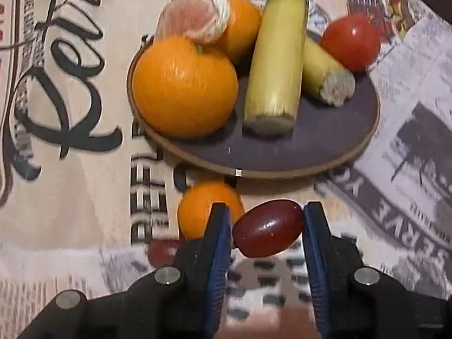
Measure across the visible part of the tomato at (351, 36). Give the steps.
Actual size: about 4.7 cm
Endpoints: (333, 21), (376, 58)
Apparent size = sqrt((376 - 333)^2 + (58 - 21)^2) = 57 px
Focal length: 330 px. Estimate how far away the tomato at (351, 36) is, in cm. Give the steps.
Depth = focal length * actual size / apparent size = 330 * 4.7 / 57 = 27.2 cm
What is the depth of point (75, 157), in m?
0.20
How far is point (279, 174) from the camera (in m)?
0.19
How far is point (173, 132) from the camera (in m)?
0.19
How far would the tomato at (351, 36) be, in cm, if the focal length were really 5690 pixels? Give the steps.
Depth = focal length * actual size / apparent size = 5690 * 4.7 / 57 = 469.2 cm
